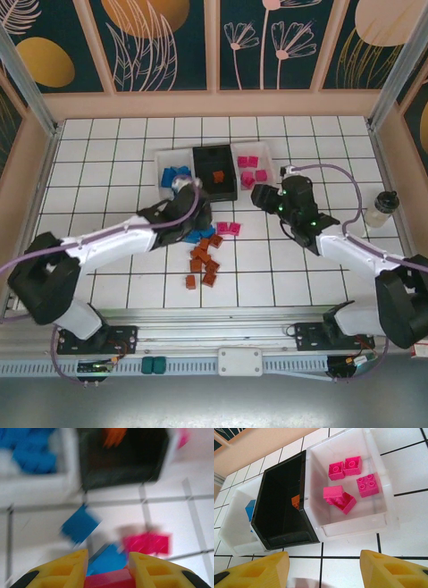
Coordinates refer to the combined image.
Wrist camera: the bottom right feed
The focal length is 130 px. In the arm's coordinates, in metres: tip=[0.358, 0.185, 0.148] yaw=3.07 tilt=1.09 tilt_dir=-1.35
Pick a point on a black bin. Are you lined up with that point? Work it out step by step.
Black bin: at (291, 539)
Going straight down, the gripper lands at: (368, 573)
Error right in the image ≈ -0.117 m
Error up in the image ≈ 0.060 m
Image right, in the arm's axes = (cos(yaw), sin(yaw)) = (cos(3.07), sin(3.07)) = (-0.997, 0.072)
Image up, in the arm's axes = (-sin(yaw), cos(yaw)) = (-0.072, -0.997)
Move = error right · image right + error up · image up = -0.117 · (-0.997, 0.072) + 0.060 · (-0.072, -0.997) = (0.112, -0.068) m
Goal = tip + move = (0.358, 0.185) + (0.112, -0.068) = (0.470, 0.117) m
Length of the move = √(0.112² + (-0.068)²) = 0.131 m
Lined up (within 0.02 m)? 0.131 ≥ 0.02, so no
